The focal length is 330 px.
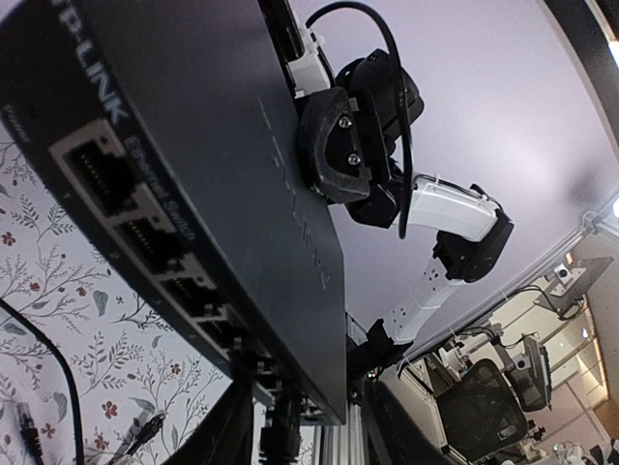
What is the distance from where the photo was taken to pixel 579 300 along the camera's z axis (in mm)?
595

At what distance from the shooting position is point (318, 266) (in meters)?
0.124

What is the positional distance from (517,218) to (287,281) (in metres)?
0.872

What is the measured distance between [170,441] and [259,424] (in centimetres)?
13.9

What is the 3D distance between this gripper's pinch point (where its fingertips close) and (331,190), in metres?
0.085

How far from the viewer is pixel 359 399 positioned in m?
0.590

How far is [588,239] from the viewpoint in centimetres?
71.5

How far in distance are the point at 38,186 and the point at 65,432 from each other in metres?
0.286

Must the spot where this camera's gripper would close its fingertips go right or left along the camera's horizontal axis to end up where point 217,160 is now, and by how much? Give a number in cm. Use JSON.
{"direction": "left", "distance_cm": 1.6}

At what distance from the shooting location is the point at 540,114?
658mm

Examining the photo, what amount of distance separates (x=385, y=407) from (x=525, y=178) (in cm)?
85.8

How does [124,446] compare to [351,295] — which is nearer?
[124,446]

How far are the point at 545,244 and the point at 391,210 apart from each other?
2.458 feet

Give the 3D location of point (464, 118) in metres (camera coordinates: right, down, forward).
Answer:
(0.373, -0.258, 0.689)

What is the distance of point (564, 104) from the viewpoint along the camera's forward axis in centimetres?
63.7

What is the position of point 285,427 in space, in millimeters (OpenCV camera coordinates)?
(-6, 57, 83)

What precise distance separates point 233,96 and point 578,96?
0.979 metres

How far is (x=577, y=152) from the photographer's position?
0.670 m

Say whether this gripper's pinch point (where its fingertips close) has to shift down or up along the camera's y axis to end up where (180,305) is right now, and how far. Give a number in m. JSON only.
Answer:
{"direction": "up", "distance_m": 0.036}

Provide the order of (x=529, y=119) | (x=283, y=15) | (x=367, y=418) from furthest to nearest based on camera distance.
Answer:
1. (x=529, y=119)
2. (x=283, y=15)
3. (x=367, y=418)

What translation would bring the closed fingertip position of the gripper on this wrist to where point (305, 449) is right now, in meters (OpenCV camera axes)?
(-0.002, 0.264, 0.307)

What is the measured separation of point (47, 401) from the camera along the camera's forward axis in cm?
19.2

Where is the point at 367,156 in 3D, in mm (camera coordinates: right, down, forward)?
(38, -44, 199)

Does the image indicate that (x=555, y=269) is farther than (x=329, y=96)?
Yes

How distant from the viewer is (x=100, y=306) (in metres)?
0.305

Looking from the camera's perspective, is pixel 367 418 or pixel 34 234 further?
pixel 34 234

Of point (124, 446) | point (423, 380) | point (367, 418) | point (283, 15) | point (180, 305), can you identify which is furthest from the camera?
point (423, 380)
